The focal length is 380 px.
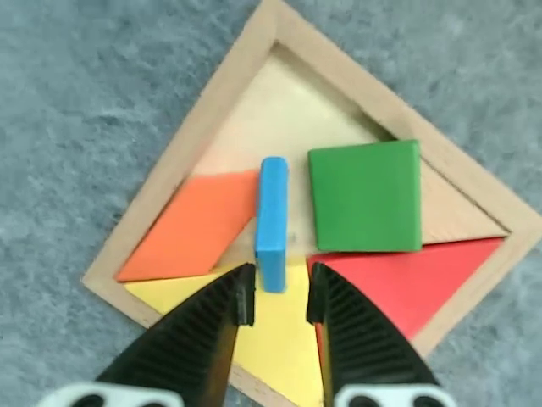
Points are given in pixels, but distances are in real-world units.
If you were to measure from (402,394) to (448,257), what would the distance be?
0.232ft

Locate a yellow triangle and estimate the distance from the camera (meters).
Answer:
(279,339), 0.143 meters

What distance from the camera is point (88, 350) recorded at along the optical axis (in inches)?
6.19

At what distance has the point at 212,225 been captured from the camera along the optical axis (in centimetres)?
13.5

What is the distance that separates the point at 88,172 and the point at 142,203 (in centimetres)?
2.5

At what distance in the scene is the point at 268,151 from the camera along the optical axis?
0.13 metres

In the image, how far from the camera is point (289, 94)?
0.13 m

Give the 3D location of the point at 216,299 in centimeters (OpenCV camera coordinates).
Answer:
(-1.8, 2.7, 10.6)

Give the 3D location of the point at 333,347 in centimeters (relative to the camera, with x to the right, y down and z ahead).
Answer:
(1.2, 3.3, 8.8)

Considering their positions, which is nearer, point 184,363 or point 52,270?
point 184,363

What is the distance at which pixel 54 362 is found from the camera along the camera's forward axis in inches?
6.26

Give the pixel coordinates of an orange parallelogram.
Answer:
[197, 230]

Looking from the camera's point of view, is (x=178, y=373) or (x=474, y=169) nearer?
(x=178, y=373)

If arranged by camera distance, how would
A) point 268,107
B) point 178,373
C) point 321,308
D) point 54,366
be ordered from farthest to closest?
point 54,366, point 268,107, point 321,308, point 178,373

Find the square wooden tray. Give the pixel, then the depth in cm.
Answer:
[221,94], 12.5 cm

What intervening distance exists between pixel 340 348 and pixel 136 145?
0.10 m

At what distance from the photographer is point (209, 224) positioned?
0.14 m

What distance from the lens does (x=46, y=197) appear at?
0.470 feet

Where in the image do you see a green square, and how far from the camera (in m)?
(367, 197), 0.125 m

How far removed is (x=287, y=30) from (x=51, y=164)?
97mm

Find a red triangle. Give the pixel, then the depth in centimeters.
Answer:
(415, 275), 13.5 centimeters

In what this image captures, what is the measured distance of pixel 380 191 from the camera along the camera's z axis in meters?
0.12
